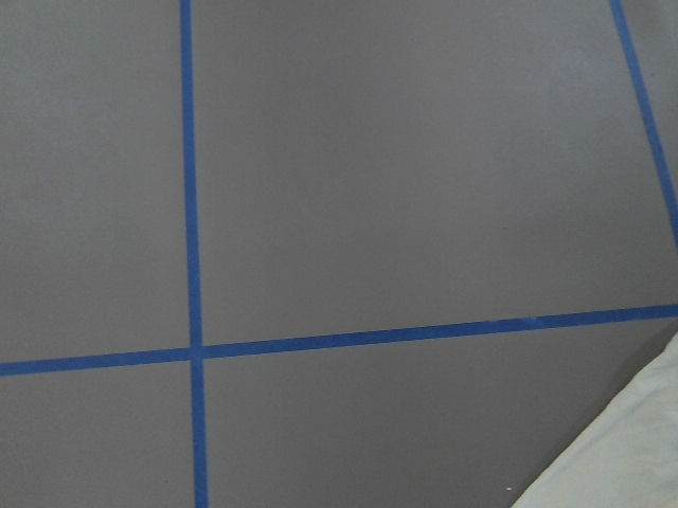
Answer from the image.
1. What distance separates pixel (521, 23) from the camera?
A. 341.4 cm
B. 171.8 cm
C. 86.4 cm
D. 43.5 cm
D
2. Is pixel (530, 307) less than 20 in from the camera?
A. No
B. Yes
B
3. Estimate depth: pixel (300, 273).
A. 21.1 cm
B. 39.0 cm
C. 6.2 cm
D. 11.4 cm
B
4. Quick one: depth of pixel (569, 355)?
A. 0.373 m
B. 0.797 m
A
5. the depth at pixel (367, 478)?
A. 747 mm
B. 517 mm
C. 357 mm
C
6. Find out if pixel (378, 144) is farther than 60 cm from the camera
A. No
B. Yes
A
